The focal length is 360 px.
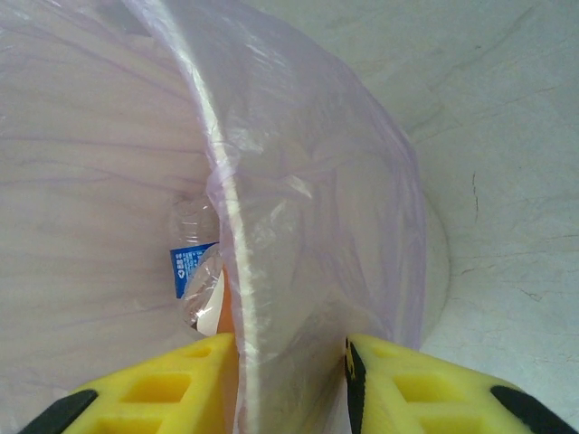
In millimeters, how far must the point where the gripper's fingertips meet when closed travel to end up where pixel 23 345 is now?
225

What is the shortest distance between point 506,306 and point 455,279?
43mm

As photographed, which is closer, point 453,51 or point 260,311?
point 260,311

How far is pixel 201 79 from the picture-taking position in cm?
7.0

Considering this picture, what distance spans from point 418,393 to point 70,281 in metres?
0.266

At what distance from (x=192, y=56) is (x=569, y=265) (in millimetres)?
317

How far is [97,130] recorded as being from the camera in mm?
260

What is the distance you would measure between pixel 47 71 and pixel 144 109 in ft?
0.205

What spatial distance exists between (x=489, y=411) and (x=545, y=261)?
28.2 cm

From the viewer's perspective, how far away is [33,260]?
0.816ft

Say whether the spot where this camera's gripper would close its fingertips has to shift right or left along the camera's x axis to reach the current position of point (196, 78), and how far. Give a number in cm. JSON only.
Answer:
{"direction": "left", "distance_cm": 1.9}

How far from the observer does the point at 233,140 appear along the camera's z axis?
0.226ft

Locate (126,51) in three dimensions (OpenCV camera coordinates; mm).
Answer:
(-98, -104, 218)

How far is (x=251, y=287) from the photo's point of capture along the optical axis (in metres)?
0.065

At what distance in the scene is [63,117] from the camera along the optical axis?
242mm

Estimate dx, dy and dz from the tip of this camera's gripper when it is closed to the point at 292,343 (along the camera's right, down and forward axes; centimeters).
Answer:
(0.0, -0.9, -1.8)

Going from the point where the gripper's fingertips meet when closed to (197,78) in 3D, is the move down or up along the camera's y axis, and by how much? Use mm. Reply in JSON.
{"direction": "up", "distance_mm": 63}

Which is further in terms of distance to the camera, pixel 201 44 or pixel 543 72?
pixel 543 72

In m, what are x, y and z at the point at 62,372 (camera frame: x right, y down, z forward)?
(-0.146, 0.101, 0.231)

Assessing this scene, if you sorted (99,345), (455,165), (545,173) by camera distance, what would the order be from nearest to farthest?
(99,345) < (545,173) < (455,165)

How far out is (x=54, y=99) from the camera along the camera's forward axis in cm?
23.1

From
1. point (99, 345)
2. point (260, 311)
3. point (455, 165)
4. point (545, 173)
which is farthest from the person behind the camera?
point (455, 165)

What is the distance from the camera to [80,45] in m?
0.210

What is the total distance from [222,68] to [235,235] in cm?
3.6

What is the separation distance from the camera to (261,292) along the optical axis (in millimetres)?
67

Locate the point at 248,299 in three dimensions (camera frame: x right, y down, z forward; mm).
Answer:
(-7, 15, 65)
